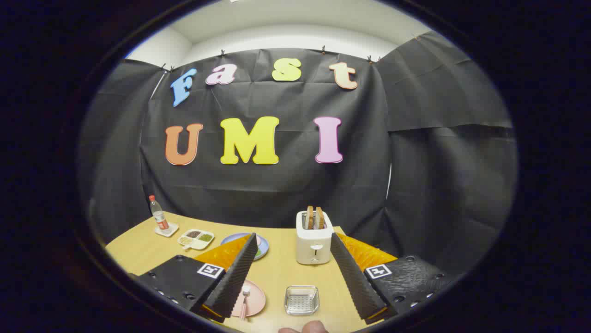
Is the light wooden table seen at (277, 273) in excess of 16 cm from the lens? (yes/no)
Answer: yes
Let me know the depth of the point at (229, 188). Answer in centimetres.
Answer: 75.9 cm from the camera.
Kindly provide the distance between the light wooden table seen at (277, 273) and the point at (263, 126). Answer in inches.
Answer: They're about 31.3 in apart.
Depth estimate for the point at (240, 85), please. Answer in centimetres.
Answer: Depth: 75.2 cm.
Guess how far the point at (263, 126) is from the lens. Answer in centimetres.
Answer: Roughly 78.3 cm from the viewpoint.
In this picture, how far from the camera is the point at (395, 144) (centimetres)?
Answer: It's about 77.1 cm away.
